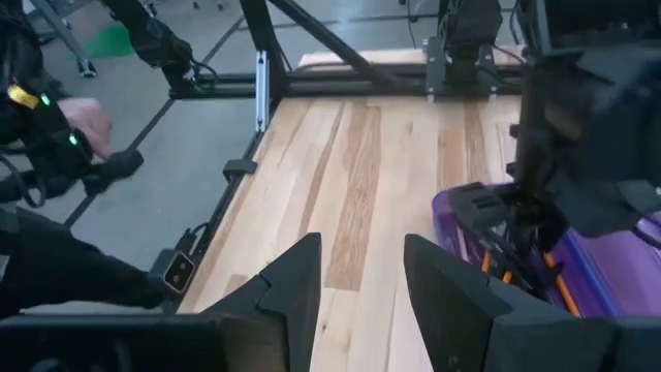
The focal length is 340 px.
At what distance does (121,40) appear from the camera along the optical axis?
3334 millimetres

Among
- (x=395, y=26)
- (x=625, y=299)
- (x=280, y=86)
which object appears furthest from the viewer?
(x=395, y=26)

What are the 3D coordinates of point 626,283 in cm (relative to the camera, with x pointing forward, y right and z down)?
(36.6, 32.5, 10.5)

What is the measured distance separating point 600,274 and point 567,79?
26.9cm

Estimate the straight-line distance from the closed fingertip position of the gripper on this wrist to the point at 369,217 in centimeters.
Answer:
37.7

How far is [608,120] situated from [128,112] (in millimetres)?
2903

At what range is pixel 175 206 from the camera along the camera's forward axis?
5.784ft

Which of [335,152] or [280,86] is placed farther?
[280,86]

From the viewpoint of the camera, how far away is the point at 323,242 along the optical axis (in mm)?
469

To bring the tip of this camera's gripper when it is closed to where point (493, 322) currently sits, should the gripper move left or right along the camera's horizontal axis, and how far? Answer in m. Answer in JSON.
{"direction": "right", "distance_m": 0.017}

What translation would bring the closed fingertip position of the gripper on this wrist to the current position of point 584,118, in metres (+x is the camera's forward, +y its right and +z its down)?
(0.095, 0.144, -0.061)

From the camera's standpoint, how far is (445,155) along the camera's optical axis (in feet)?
1.763

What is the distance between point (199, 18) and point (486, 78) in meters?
3.707

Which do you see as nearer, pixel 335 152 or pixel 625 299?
pixel 625 299

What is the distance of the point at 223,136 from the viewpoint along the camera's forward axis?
6.851 ft

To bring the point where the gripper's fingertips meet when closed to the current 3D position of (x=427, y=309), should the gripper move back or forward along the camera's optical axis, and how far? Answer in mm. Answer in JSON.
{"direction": "back", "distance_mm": 23}

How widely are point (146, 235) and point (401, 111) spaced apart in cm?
152.5

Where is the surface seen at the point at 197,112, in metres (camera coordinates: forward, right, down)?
(2.335, -0.935, -0.532)

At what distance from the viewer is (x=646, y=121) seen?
0.638ft

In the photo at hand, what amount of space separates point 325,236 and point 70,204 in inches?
81.68

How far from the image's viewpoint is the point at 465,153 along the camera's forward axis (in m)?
0.533

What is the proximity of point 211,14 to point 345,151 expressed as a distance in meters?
3.661

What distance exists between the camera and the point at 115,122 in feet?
7.977

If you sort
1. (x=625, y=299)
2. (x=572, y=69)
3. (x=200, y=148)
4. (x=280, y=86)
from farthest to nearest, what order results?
(x=200, y=148) > (x=280, y=86) > (x=625, y=299) > (x=572, y=69)

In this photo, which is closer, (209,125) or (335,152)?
(335,152)

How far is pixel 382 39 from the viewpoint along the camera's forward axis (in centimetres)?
259.4

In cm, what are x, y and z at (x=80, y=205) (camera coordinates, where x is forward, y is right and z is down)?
(189.3, -143.4, 9.5)
